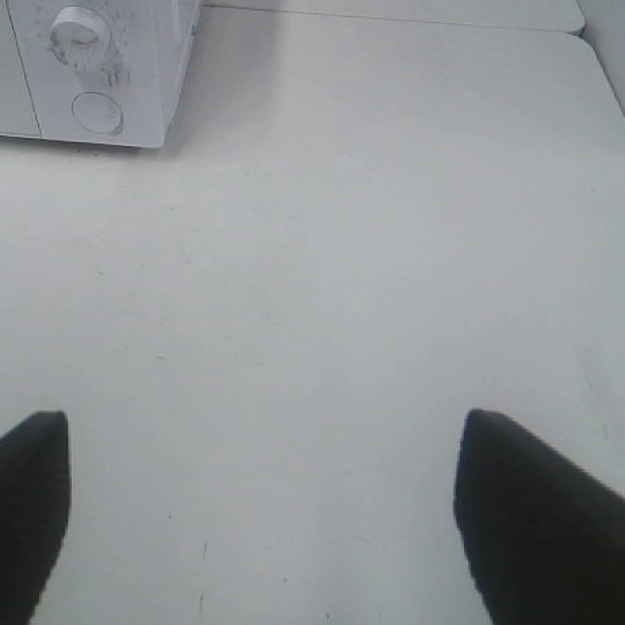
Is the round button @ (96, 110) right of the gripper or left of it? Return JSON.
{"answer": "left"}
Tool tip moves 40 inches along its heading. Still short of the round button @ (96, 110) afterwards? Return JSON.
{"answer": false}
